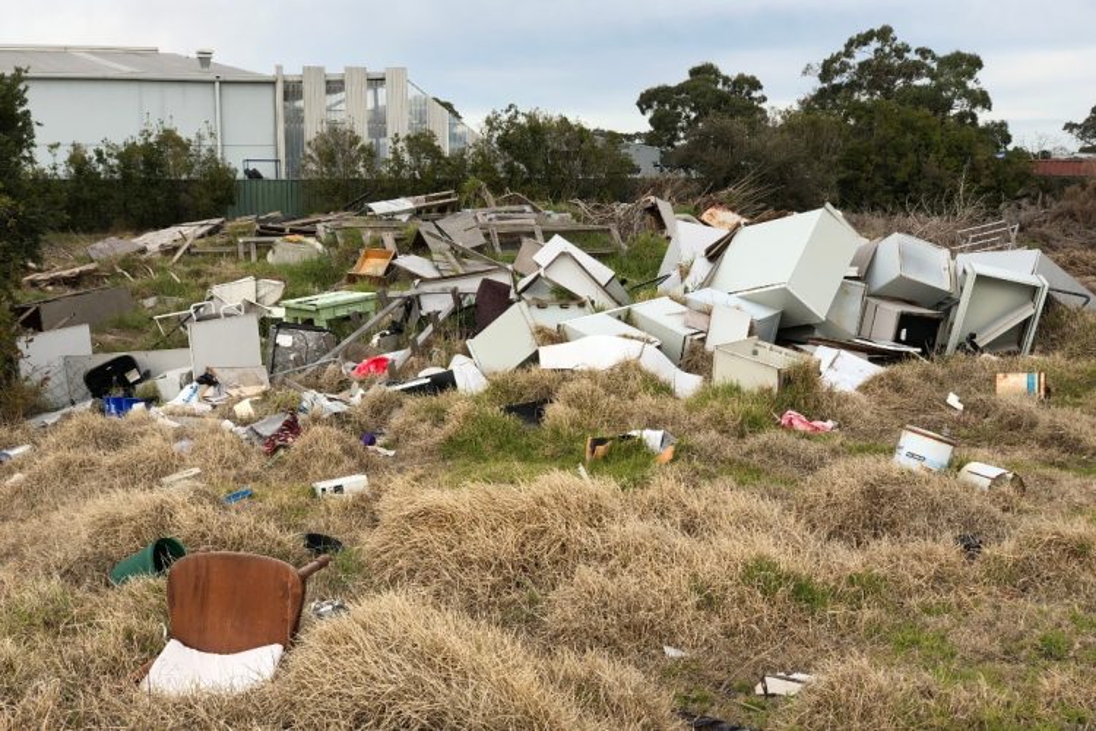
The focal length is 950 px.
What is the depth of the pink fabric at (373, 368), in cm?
929.7
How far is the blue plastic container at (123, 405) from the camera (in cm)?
878.1
